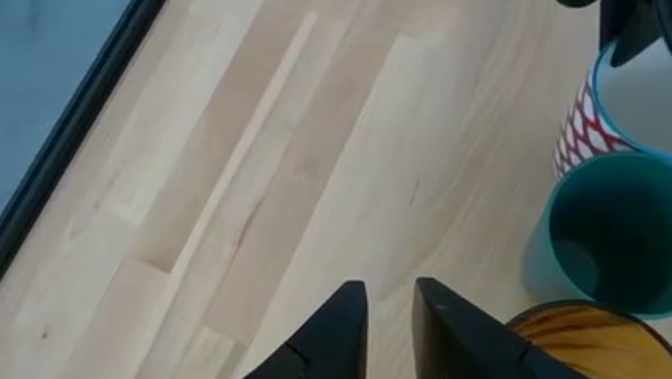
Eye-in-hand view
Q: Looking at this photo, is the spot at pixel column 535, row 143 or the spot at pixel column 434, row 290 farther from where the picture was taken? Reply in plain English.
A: Between the spot at pixel column 535, row 143 and the spot at pixel column 434, row 290, the object deeper in the scene is the spot at pixel column 535, row 143.
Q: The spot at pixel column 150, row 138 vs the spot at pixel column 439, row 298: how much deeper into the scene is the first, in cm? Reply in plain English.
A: The spot at pixel column 150, row 138 sits deeper in the scene than the spot at pixel column 439, row 298, by 39.9 cm.
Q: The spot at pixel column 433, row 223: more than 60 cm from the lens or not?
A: No.
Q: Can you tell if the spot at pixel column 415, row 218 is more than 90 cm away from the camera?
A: No.
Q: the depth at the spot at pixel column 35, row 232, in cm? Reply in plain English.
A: The camera is separated from the spot at pixel column 35, row 232 by 47.6 cm.
